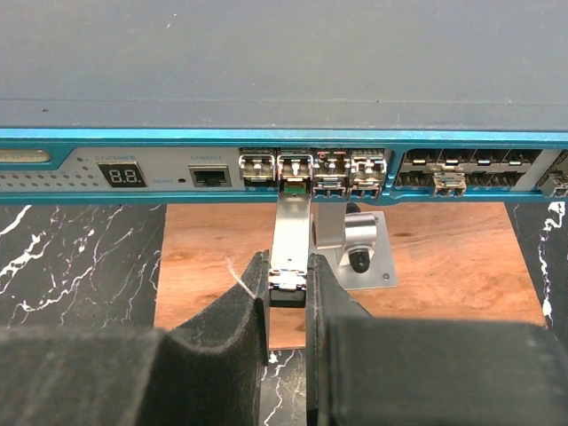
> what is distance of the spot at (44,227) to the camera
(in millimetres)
483
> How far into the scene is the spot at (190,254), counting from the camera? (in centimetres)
45.5
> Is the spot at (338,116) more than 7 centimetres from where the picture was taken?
Yes.
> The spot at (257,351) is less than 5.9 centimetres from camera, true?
No.
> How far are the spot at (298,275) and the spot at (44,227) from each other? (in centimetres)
45.9
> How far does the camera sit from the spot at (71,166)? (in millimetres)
159
